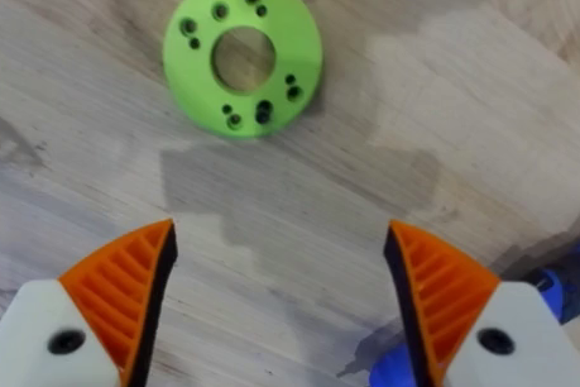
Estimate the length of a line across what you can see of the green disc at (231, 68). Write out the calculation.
Physical span: about 9.1 cm
Endpoints: (164, 68), (321, 68)
Apparent span = 321 - 164 = 157 px
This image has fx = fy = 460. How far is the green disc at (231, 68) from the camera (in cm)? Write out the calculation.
Depth = focal length * physical span / apparent span = 460 * 9.1 / 157 = 26.7 cm
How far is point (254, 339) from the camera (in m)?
0.373
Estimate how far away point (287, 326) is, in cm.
37.0
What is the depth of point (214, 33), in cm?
25.7
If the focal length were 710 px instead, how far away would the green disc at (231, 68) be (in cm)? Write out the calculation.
Depth = focal length * physical span / apparent span = 710 * 9.1 / 157 = 41.2 cm
